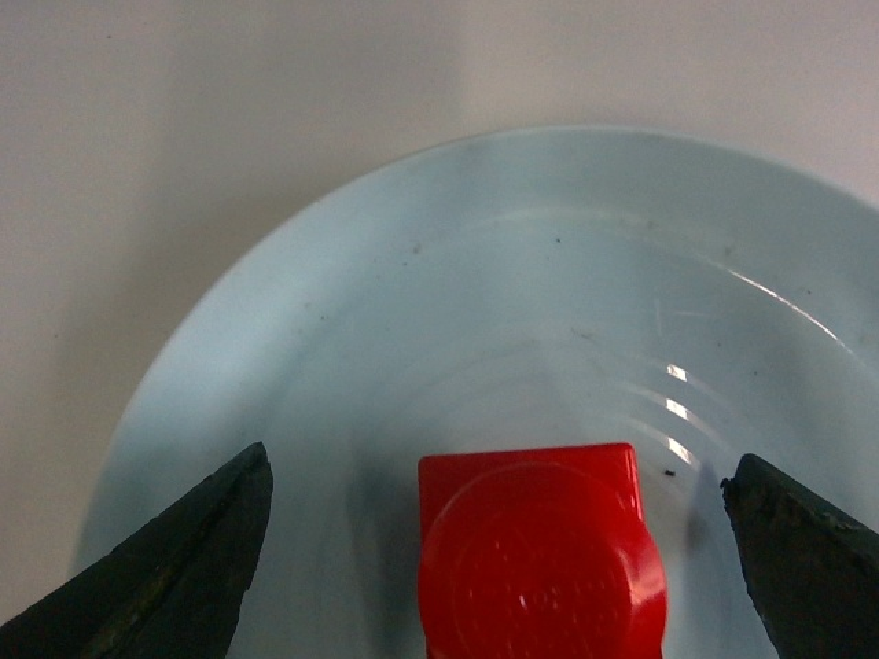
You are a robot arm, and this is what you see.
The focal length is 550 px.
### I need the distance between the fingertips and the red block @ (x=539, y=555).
Approximately 34 millimeters.

